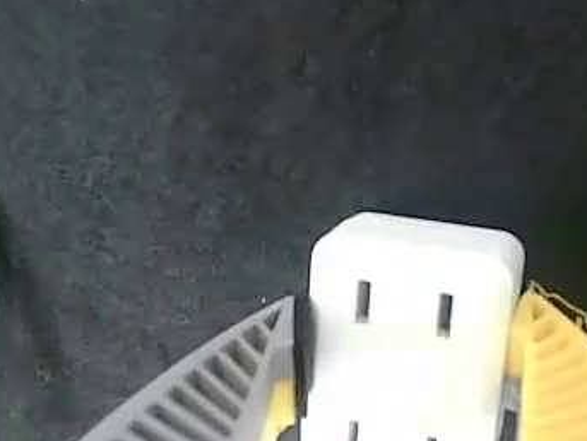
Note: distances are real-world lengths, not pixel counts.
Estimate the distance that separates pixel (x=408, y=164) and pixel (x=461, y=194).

0.4 in.

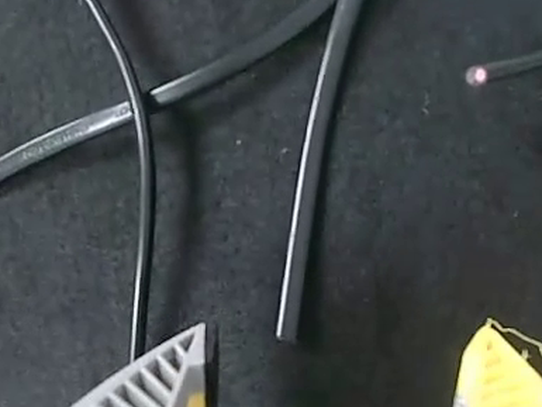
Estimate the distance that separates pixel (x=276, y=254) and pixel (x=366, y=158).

1.2 in.

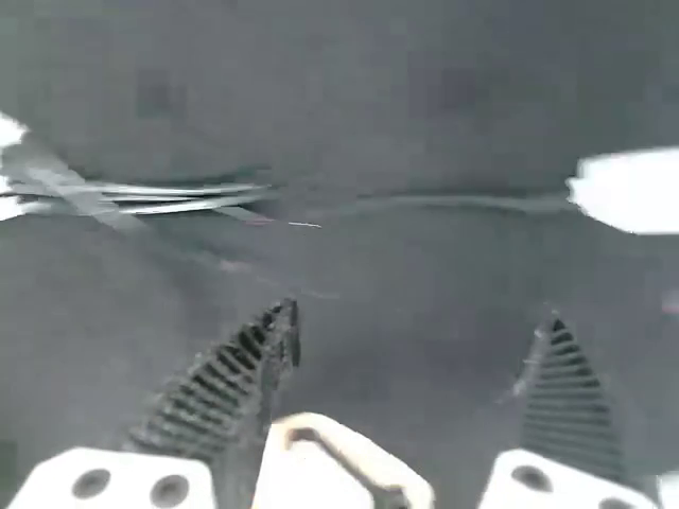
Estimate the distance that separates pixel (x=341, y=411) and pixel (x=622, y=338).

6.1 in.

